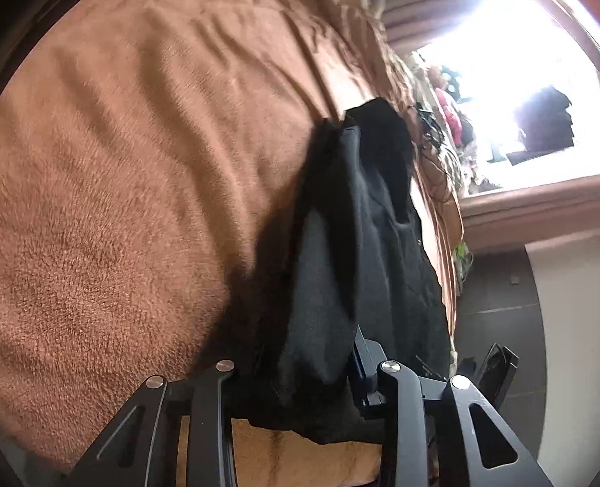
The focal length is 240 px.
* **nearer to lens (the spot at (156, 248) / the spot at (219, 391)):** spot at (219, 391)
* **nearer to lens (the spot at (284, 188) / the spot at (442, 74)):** spot at (284, 188)
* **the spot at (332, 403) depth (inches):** 3.3
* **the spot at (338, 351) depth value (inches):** 3.6
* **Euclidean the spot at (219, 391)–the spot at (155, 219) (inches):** 2.9
